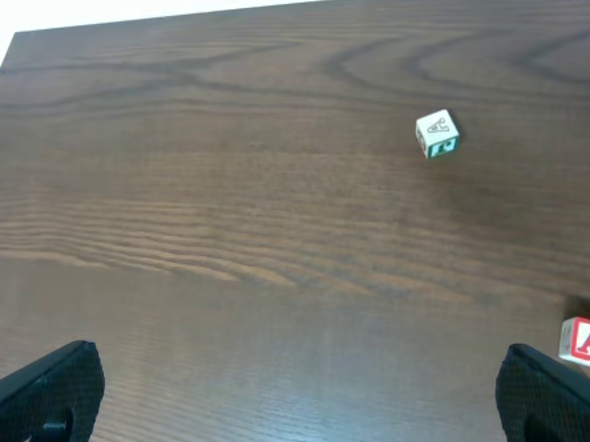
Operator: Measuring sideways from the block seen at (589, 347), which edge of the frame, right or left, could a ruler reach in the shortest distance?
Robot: right
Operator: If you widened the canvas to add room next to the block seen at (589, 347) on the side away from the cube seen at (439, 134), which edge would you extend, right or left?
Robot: right
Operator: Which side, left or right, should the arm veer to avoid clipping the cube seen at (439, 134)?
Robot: left
